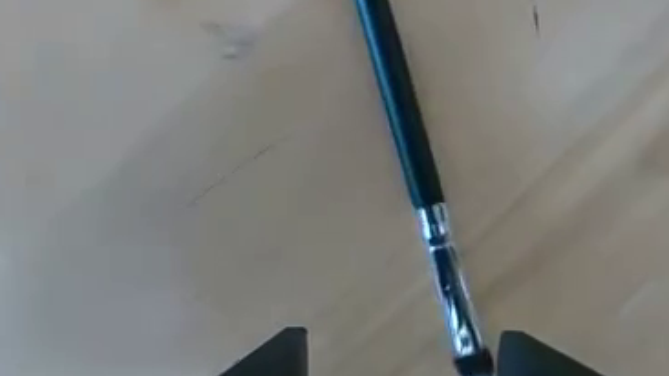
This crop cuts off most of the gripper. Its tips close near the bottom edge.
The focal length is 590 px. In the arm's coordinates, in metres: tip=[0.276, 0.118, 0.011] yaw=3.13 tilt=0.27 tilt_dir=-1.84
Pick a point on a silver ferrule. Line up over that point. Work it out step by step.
Silver ferrule: at (459, 314)
Where the gripper would land: (408, 351)
Gap right in the image ≈ 0.010 m
Gap up in the image ≈ 0.008 m
Image right, in the arm's axes = (cos(yaw), sin(yaw)) = (cos(3.13), sin(3.13)) = (-1.000, 0.012)
Image up, in the arm's axes = (-sin(yaw), cos(yaw)) = (-0.012, -1.000)
Move = gap right * image right + gap up * image up = 0.010 * (-1.000, 0.012) + 0.008 * (-0.012, -1.000) = (-0.010, -0.008) m
Target = tip + move = (0.276, 0.118) + (-0.010, -0.008) = (0.266, 0.110) m
Length of the move = sqrt((-0.010)^2 + (-0.008)^2) = 0.013 m
Lined up to begin with (within 0.02 m)? 0.013 < 0.02, so yes
